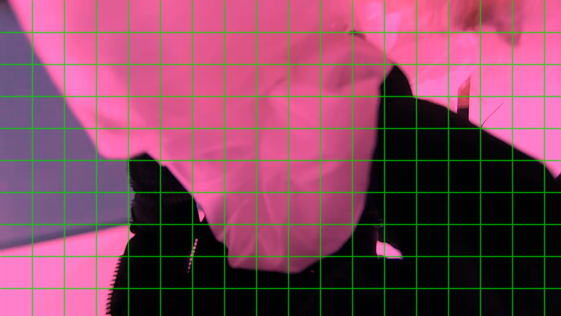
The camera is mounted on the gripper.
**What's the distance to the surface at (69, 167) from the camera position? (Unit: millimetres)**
148 mm

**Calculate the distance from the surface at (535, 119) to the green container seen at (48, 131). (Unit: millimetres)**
1343 mm

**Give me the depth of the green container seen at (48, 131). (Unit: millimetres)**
143 mm

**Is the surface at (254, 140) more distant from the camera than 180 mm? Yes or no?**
no

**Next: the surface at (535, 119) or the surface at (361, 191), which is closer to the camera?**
the surface at (361, 191)

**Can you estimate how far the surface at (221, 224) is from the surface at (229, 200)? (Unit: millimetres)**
9 mm

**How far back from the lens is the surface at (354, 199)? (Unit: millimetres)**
74 mm

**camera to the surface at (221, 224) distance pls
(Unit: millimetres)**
81 mm

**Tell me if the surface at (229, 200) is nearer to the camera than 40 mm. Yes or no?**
no

